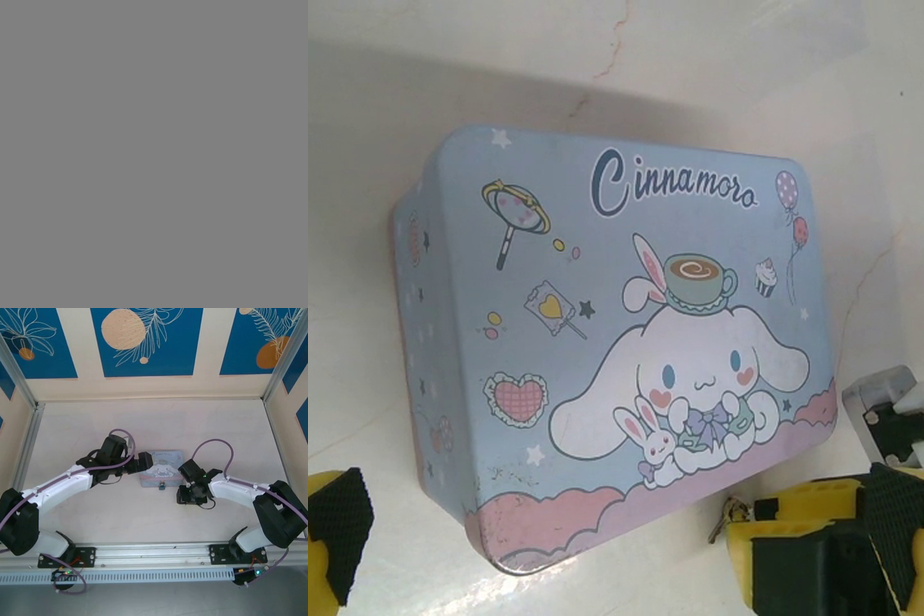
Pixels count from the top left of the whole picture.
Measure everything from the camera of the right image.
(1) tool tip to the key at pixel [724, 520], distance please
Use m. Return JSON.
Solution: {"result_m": 0.222}
